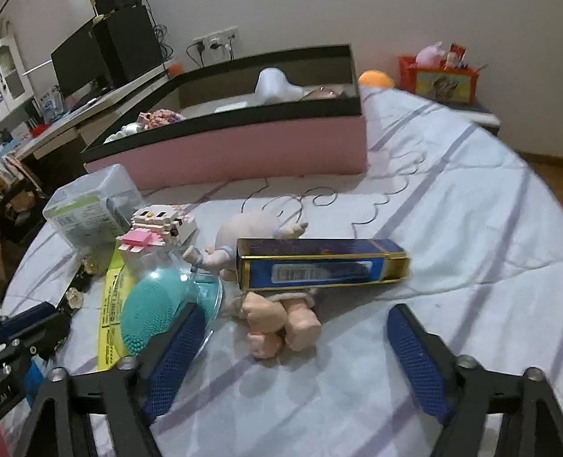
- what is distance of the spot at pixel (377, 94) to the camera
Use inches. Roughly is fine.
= 11
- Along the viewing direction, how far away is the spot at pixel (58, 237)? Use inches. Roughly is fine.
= 9
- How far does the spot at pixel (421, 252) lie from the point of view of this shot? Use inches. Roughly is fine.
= 5
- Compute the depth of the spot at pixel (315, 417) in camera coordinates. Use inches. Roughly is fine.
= 4
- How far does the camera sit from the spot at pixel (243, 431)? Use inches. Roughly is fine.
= 4
